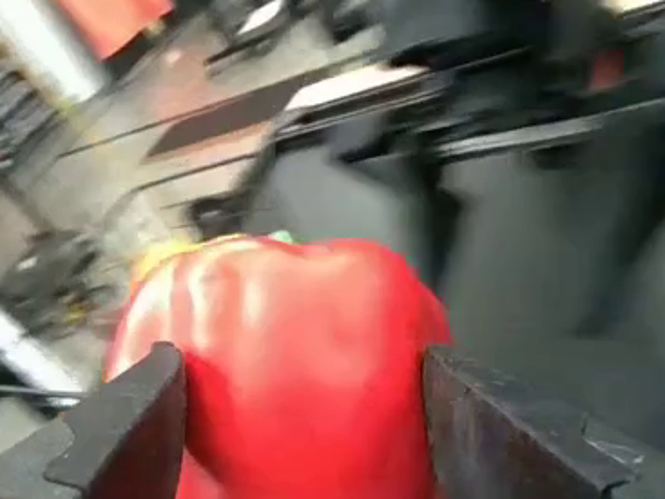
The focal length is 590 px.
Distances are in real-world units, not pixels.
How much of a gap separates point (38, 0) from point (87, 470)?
5.846 metres

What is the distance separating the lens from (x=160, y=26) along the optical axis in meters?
5.495

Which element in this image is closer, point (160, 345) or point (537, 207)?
point (160, 345)

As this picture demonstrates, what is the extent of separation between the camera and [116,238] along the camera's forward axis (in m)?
3.187

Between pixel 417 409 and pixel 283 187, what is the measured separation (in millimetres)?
662

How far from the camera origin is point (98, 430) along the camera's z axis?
6.7cm

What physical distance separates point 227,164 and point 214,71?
165.3cm

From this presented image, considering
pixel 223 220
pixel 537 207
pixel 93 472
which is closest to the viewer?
pixel 93 472

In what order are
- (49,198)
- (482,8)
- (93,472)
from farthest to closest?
(49,198) > (482,8) > (93,472)

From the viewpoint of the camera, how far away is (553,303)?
1.424 ft

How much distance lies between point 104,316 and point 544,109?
2685 millimetres

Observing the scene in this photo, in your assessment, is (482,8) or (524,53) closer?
(482,8)

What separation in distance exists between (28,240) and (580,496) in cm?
394.0

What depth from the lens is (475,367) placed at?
97mm

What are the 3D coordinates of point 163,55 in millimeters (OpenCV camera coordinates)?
(-1652, -1892, 5596)

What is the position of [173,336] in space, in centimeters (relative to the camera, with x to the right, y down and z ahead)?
(-3.0, 1.6, 10.7)

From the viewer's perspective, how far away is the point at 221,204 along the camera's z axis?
0.764 meters

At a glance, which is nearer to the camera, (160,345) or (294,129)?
(160,345)

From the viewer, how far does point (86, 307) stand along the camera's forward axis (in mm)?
2798

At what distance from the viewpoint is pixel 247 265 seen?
0.109m

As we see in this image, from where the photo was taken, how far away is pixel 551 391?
384 mm

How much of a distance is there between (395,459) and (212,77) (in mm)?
4674

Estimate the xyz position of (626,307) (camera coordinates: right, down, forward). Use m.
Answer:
(0.187, 0.038, 0.406)
